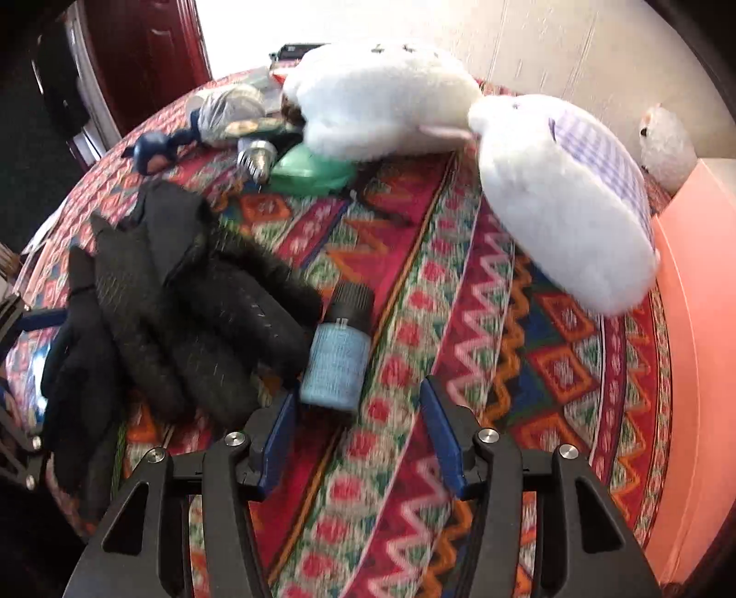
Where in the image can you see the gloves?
(175, 313)

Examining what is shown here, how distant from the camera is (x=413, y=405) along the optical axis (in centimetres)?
13.2

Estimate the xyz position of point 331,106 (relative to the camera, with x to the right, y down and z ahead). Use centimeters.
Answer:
(-1.9, -13.7, 15.2)

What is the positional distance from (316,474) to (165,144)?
341 mm

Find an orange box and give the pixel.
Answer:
(699, 322)

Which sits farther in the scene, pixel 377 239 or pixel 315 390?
pixel 377 239

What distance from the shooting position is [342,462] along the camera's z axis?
0.12 m

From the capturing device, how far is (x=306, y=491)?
4.40 inches

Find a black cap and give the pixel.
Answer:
(352,302)

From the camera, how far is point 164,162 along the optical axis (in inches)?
9.14

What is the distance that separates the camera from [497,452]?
6.9 centimetres

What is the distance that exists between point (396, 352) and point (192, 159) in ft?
1.01

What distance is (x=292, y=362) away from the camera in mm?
111

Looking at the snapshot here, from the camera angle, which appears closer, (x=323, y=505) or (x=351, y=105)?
(x=323, y=505)

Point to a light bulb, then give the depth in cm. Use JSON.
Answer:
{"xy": [258, 157], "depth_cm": 17.3}

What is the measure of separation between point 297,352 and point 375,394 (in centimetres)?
4.7

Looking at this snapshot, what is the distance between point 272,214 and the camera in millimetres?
194

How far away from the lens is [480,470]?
0.220ft

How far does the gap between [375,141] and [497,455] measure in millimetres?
181

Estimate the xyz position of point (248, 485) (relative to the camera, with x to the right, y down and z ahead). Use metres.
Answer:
(-0.032, 0.049, 0.064)

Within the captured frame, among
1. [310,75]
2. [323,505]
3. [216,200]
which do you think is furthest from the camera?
[216,200]
